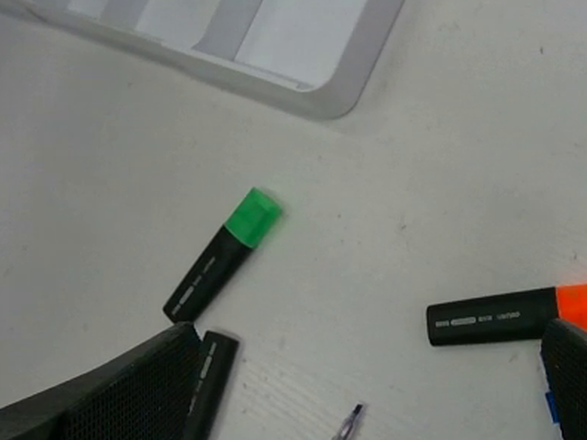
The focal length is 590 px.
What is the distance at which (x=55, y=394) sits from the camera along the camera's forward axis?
104mm

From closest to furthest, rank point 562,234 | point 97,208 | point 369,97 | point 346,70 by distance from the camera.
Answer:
point 562,234 < point 346,70 < point 369,97 < point 97,208

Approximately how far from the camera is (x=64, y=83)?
516 mm

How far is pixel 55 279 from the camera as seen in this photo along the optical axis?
46.8 centimetres

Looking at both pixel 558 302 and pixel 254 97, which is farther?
pixel 254 97

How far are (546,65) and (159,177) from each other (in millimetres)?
279

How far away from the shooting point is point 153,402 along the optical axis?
124 mm

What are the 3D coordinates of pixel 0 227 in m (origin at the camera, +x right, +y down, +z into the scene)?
(-0.235, 0.007, 0.508)

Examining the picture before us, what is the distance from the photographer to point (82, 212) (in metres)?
0.473

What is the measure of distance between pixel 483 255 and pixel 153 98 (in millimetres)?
281

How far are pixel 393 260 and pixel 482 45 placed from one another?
0.147m

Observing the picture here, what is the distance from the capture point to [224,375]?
0.376 m

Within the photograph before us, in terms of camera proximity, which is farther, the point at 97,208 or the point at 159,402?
the point at 97,208

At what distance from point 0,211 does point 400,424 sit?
14.70 inches

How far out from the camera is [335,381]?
1.147 feet

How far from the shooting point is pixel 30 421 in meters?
0.091

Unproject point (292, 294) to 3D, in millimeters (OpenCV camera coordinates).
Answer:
(0, 48, 377)
